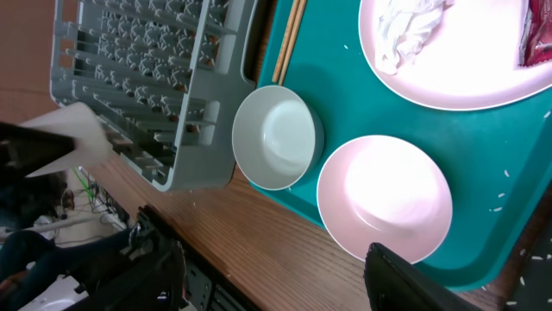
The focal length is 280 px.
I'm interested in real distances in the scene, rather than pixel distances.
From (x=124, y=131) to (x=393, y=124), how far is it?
17.37 inches

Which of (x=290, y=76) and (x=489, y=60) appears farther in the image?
(x=290, y=76)

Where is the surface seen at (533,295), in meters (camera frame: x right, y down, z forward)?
(0.203, 0.111, 0.218)

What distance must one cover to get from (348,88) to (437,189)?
0.458 feet

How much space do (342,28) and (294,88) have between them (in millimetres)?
89

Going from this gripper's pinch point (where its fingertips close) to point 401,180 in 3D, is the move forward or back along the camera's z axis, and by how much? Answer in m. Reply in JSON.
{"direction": "forward", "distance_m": 0.182}

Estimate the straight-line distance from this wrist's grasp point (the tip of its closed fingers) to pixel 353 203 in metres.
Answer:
0.225

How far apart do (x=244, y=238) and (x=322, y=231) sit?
13.3 cm

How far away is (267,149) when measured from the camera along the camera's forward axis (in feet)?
1.227

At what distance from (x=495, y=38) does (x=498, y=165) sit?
10.8cm

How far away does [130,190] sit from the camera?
626mm

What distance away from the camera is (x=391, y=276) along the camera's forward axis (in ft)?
0.245

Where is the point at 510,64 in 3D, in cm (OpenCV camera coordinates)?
(19.4, -7.4, 22.8)

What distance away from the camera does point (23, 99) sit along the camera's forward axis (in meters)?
0.687

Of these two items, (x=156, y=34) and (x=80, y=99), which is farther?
(x=80, y=99)

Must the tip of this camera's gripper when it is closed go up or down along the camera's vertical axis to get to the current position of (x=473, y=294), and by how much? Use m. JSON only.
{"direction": "down", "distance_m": 0.094}

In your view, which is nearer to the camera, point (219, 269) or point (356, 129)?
point (356, 129)

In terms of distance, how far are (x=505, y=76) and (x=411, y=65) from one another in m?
0.074

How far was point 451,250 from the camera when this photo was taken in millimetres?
263

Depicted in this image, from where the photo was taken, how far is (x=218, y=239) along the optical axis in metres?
0.457

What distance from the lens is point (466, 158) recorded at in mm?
253

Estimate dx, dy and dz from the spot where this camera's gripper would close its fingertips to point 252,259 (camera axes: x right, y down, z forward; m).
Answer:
(-0.031, 0.122, 0.321)

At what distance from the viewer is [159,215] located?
0.558 m

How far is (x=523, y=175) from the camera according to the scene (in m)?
0.229

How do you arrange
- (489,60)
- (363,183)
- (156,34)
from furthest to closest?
(156,34)
(363,183)
(489,60)

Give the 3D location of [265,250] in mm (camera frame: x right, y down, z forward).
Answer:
(-12, 137, 401)

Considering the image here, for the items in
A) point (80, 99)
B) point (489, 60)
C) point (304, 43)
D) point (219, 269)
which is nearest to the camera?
point (489, 60)
